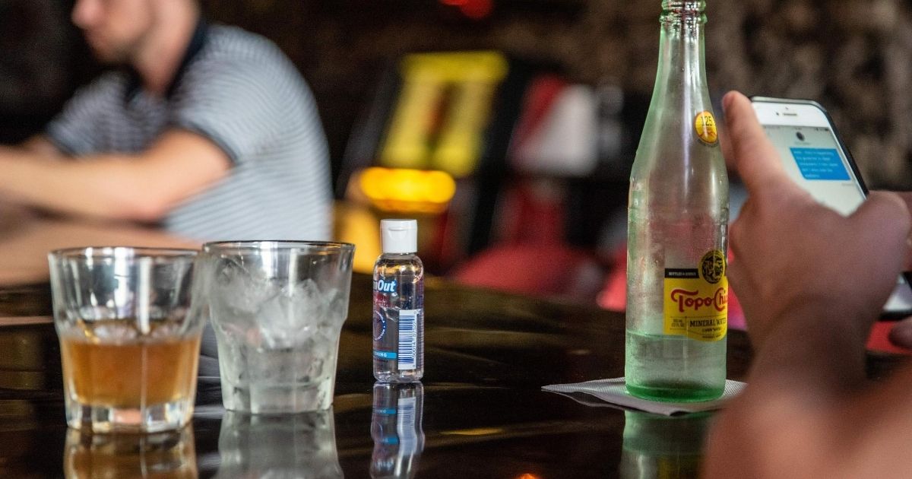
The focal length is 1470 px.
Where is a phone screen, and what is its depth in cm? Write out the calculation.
Pixel: (818, 165)
Edge pixels: (779, 125), (857, 207)
Size in the image = sqrt((857 - 779)^2 + (207 - 125)^2) = 113 px
Real size: about 8.2 cm
Distance from the camera = focal length * real size / size in the image = 1470 * 8.2 / 113 = 106.7 cm
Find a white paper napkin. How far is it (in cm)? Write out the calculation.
Pixel: (631, 401)
Edge pixels: (542, 387), (737, 394)
Size in the image = sqrt((737 - 542)^2 + (394 - 387)^2) = 195 px
Real size: about 12.2 cm
Distance from the camera = focal length * real size / size in the image = 1470 * 12.2 / 195 = 92.0 cm
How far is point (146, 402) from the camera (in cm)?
80.3
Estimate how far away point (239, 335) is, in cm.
84.8
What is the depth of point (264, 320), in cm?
84.4
